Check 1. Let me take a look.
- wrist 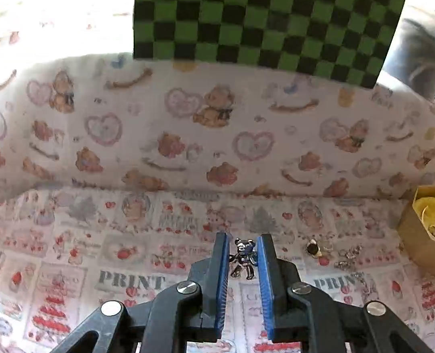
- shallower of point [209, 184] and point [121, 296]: Point [121, 296].
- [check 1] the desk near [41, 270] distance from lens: 16 centimeters.
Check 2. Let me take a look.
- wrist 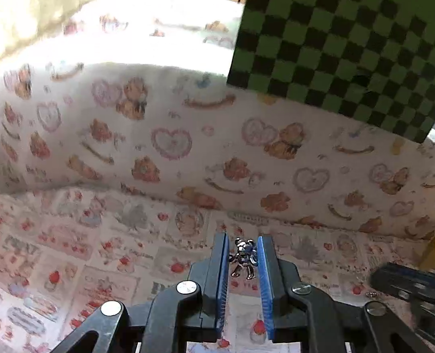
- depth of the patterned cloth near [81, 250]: 19 centimeters.
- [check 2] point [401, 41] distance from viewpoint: 11 centimeters.
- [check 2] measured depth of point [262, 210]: 25 centimeters.
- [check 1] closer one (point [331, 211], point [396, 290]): Point [396, 290].
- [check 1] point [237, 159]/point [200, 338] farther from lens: Point [237, 159].
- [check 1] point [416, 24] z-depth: 15 centimeters.
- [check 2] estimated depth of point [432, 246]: 22 centimeters.
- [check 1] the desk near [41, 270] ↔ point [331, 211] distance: 29 centimeters.
